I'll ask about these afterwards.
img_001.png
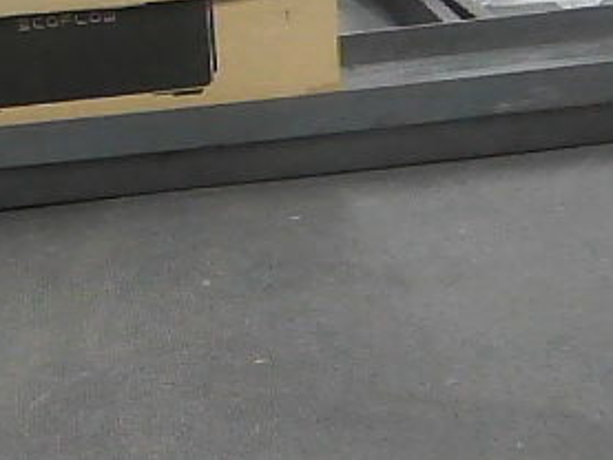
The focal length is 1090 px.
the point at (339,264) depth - 83.7 cm
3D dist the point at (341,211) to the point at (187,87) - 16.9 cm
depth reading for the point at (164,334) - 74.5 cm
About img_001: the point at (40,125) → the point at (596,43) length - 63.2 cm
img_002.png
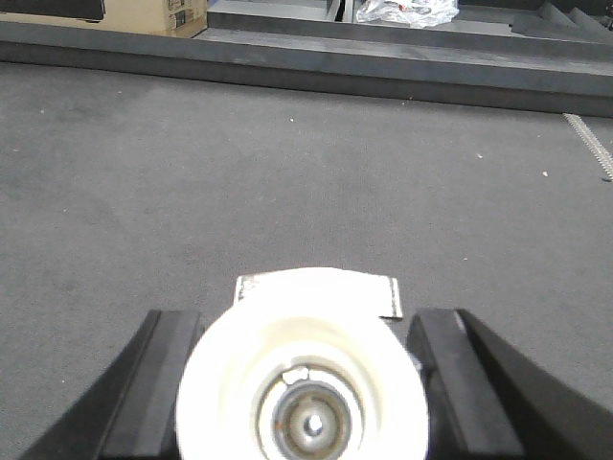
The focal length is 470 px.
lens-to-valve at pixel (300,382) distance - 9.5 cm
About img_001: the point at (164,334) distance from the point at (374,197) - 26.6 cm
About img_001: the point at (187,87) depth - 93.4 cm
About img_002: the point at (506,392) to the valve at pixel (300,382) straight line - 3.8 cm
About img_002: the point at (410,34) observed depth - 106.0 cm
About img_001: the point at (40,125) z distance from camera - 89.1 cm
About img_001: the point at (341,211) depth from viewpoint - 91.7 cm
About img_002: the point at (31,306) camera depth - 47.7 cm
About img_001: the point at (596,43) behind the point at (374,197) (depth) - 29.3 cm
